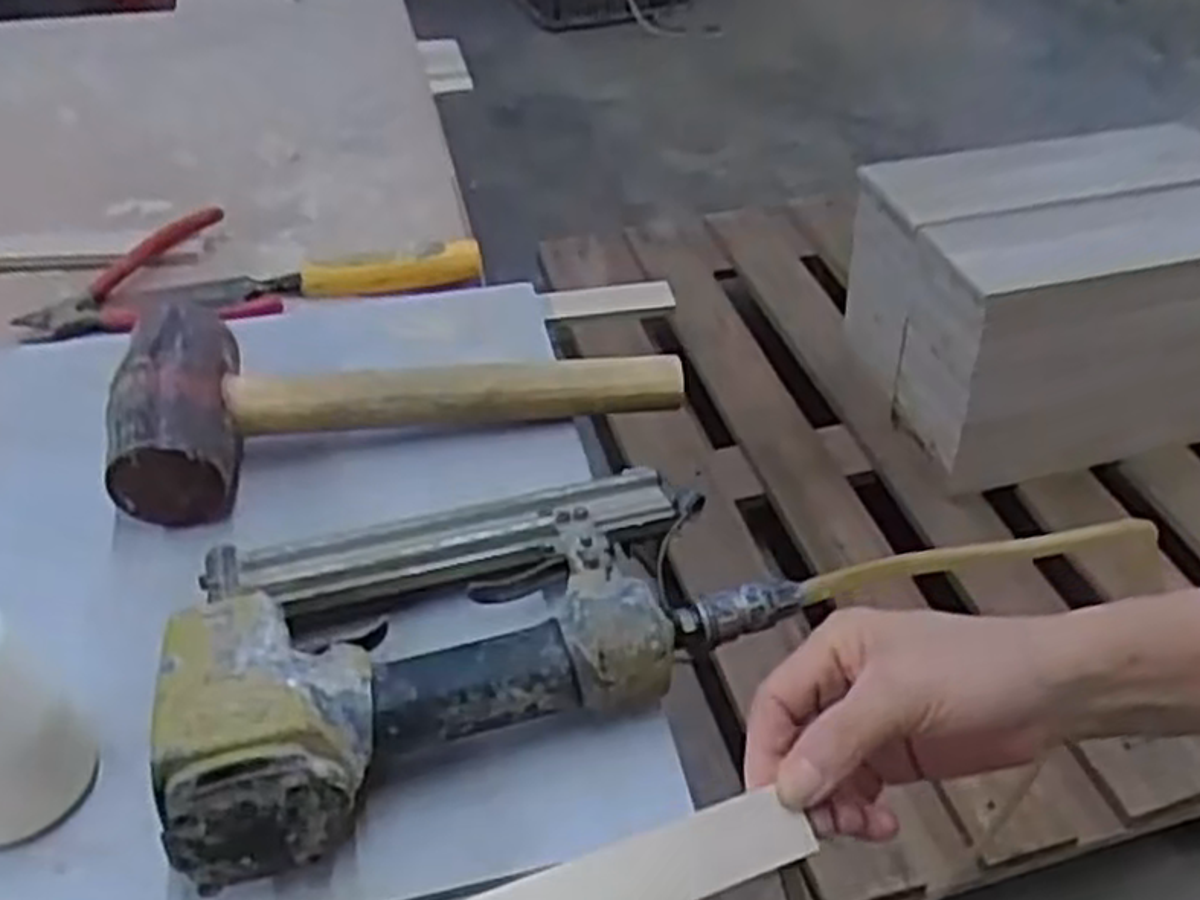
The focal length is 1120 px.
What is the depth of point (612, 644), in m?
0.44
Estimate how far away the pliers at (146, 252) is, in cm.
68.5
